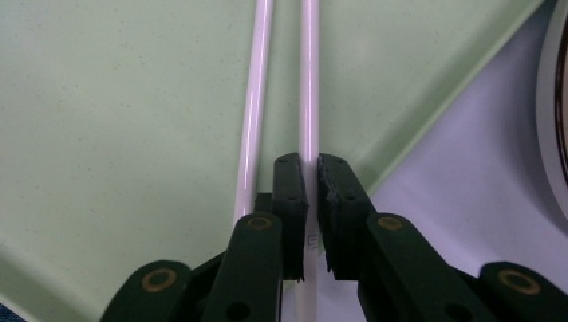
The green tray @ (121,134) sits 0.115 meters from the camera.
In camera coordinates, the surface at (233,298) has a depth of 0.050 meters.
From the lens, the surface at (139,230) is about 0.118 meters away.
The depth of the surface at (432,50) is 0.114 meters.
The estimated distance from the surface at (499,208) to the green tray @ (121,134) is 0.160 meters.
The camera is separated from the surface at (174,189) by 0.117 meters.
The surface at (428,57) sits 0.114 meters from the camera.
